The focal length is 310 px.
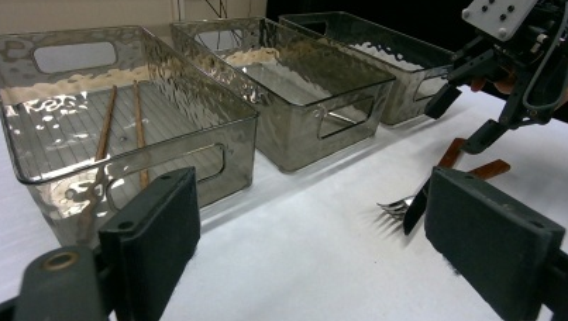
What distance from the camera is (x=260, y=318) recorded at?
19.0 centimetres

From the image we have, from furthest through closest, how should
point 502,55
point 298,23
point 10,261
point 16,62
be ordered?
point 298,23
point 16,62
point 502,55
point 10,261

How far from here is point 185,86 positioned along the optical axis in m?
0.334

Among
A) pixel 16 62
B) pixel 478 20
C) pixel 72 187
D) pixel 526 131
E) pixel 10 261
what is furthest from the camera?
pixel 526 131

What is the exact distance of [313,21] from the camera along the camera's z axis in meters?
0.554

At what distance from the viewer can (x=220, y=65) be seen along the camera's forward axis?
1.070ft

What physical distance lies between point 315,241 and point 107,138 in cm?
23.5

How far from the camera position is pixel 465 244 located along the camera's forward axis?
76mm

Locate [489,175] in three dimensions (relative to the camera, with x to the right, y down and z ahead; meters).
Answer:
(0.223, 0.016, 0.325)

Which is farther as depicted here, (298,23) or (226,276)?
(298,23)

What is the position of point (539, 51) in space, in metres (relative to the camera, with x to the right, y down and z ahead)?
(0.215, -0.092, 0.252)

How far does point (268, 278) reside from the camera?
0.212 m

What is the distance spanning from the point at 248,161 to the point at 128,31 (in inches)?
10.14

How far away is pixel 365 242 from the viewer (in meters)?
0.246

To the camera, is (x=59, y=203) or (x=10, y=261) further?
(x=10, y=261)

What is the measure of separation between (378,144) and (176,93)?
0.246 meters

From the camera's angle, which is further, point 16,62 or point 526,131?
point 526,131

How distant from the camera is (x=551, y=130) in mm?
456

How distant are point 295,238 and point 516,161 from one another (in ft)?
1.035

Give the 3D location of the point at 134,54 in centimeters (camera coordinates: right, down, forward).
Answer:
(-19.4, -13.8, 39.9)

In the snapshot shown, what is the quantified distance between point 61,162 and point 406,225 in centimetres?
31.2

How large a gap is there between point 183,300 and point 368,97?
25.3 cm

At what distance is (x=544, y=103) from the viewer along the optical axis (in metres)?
0.252
